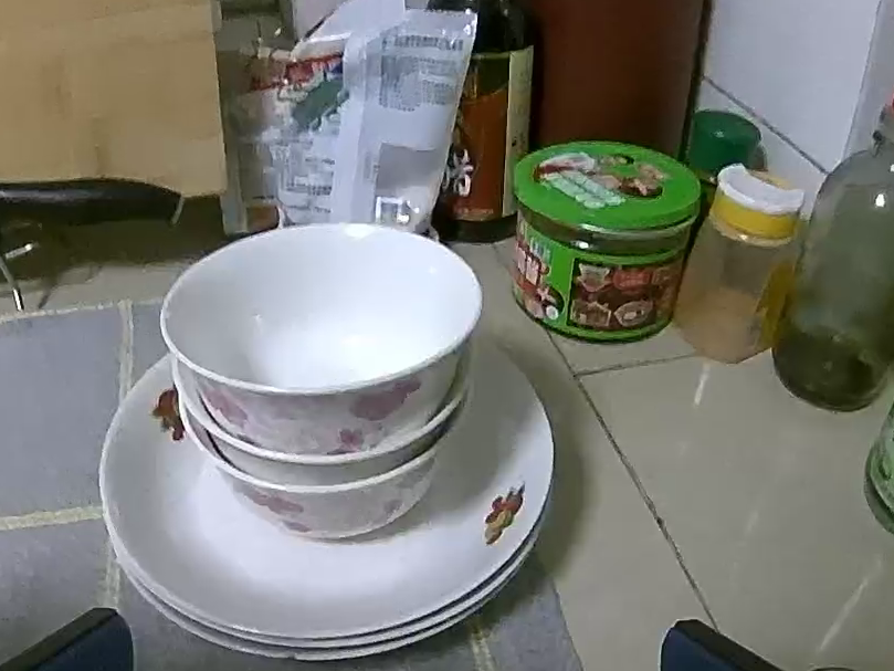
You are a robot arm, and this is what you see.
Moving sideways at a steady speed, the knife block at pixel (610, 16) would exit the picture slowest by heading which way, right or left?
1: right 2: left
2
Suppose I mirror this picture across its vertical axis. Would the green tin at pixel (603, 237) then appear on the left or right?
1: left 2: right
1
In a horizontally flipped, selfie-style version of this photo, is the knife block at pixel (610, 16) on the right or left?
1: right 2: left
2
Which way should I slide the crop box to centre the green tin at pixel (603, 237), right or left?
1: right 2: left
1
